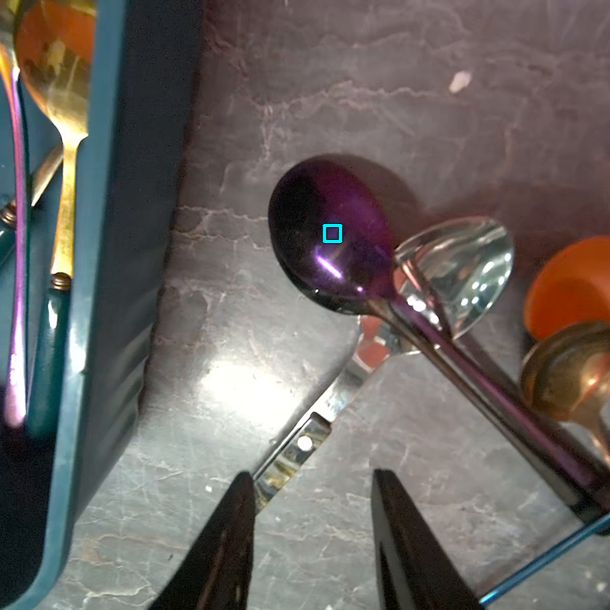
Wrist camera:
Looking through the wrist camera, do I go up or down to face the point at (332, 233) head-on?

up

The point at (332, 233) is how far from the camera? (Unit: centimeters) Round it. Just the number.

12

